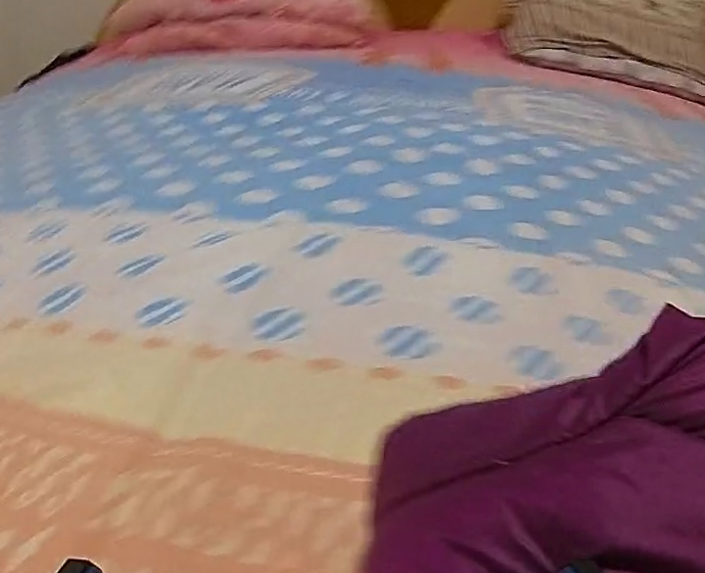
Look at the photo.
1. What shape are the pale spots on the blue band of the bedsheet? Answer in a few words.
round or oval
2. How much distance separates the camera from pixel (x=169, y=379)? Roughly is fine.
0.29 m.
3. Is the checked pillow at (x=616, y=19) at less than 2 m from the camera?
yes
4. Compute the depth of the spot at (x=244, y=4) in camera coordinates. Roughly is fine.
The camera is 1.18 m from the spot at (x=244, y=4).
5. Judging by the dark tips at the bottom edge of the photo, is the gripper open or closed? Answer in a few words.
open
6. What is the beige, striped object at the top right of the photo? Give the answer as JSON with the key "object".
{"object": "pillow"}
